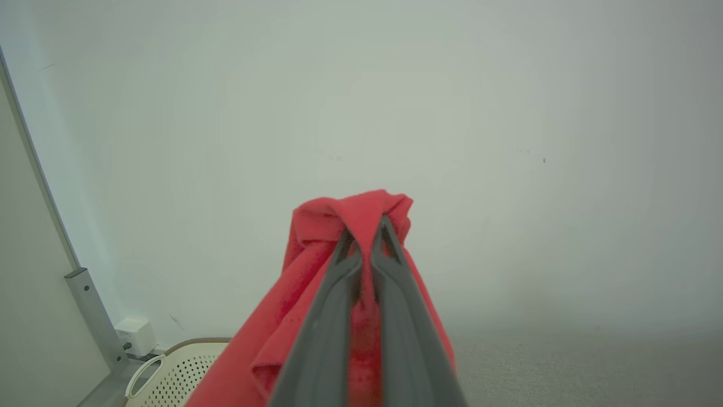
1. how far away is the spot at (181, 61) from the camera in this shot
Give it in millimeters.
504
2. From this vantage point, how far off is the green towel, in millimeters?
no green towel in this image
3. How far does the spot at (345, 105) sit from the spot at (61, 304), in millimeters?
744
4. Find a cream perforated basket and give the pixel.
(175, 373)
